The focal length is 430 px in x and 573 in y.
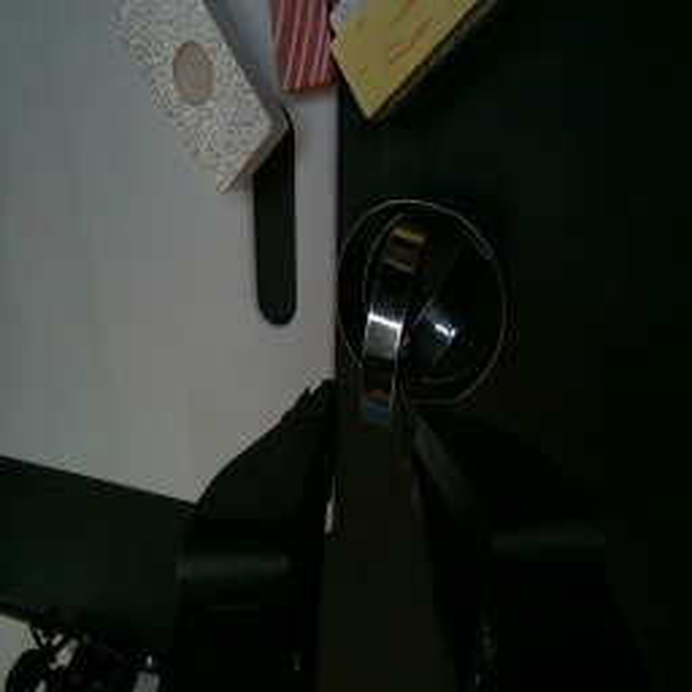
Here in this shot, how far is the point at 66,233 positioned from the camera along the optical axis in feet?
0.802

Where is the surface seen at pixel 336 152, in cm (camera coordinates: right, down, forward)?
(-0.5, -6.4, 19.0)

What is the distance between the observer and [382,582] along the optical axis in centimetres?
24.2

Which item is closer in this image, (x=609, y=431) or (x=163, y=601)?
(x=609, y=431)

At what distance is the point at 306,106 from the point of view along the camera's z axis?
7.40 inches

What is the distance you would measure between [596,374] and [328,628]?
0.190 m

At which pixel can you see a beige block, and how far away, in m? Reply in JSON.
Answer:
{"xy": [201, 82], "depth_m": 0.174}

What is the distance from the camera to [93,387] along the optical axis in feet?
0.882

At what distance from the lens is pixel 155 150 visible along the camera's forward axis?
0.215 meters

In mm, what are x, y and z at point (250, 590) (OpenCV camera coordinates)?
(-17, 31, 72)

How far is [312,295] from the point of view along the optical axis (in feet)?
0.691

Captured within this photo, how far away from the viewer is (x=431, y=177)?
0.181m

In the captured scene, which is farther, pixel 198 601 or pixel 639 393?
pixel 639 393

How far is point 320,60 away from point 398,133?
1.54 inches

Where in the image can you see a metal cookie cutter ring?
[387,325]

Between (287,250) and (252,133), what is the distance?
0.151 feet

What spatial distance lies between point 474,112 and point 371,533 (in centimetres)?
16.7

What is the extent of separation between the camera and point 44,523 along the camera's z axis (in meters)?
0.320

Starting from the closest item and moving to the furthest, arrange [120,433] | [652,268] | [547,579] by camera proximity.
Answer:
[547,579] → [652,268] → [120,433]

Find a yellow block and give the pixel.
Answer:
[409,41]
